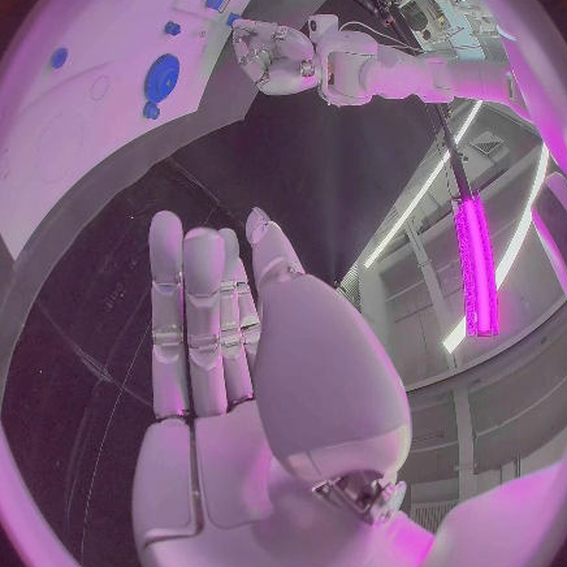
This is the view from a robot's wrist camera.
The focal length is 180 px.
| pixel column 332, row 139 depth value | 92.3 cm. |
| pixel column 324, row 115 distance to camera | 84.1 cm. |
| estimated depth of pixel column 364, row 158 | 99.3 cm. |
